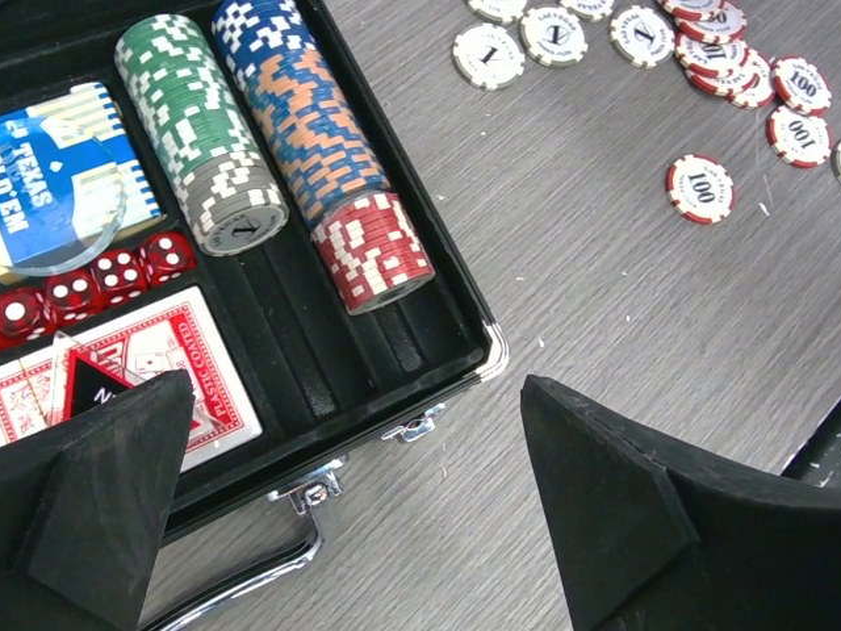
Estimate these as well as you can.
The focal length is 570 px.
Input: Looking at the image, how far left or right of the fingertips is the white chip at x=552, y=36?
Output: I'd say 10.8 cm to the right.
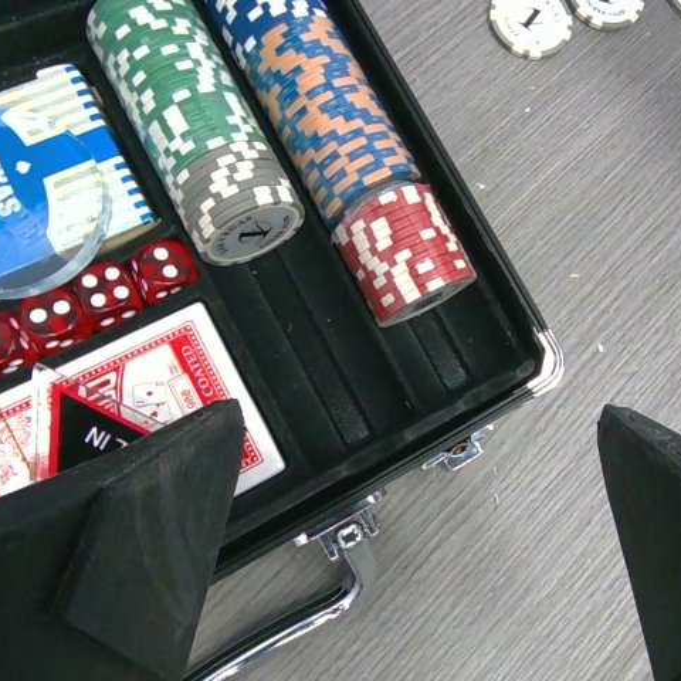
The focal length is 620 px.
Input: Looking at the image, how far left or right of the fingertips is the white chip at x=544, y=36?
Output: I'd say 5.7 cm to the right.
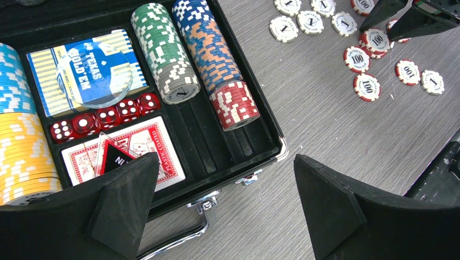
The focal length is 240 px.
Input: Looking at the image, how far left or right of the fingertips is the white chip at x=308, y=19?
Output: I'd say 11.2 cm to the right.
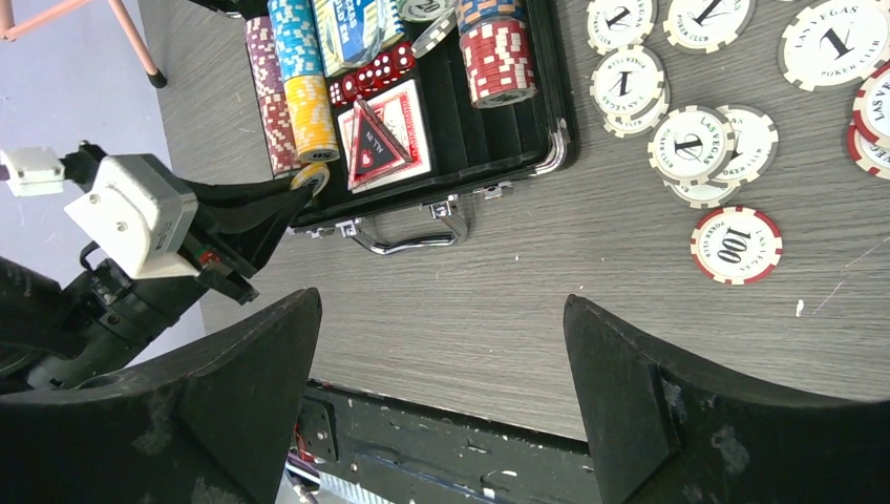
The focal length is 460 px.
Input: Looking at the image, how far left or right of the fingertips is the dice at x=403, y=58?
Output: I'd say 2.9 cm to the left.
